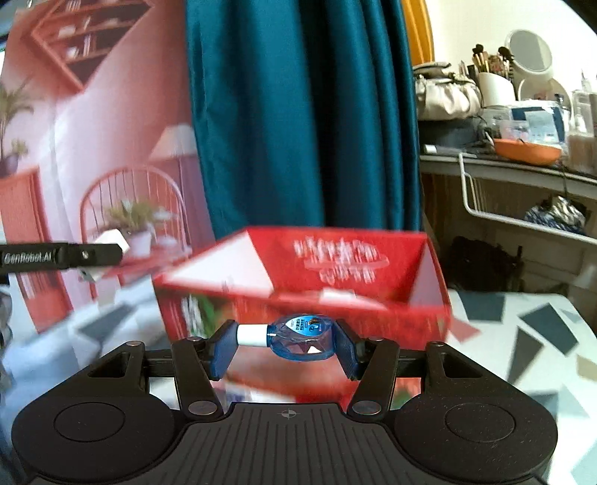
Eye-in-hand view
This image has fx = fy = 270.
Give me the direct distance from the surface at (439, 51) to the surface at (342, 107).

Roughly 63 centimeters.

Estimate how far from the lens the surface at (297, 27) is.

Roughly 36 centimeters.

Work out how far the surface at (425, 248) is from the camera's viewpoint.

Roughly 36 centimeters.

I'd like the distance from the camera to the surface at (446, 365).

Roughly 7 centimeters.

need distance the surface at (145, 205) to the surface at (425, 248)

Roughly 92 centimeters.

